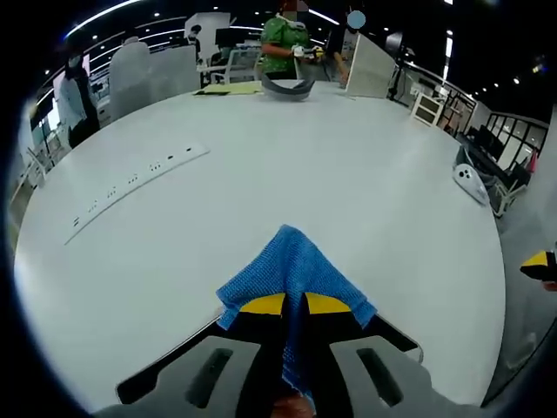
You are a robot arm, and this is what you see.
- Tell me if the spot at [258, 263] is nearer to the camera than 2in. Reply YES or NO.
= NO
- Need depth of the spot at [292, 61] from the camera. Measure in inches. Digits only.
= 38
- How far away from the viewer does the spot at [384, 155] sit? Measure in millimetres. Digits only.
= 327
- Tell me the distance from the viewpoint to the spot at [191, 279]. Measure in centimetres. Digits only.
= 13
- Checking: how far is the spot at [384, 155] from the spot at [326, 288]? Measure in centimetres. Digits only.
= 32
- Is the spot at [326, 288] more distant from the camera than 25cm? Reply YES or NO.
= NO
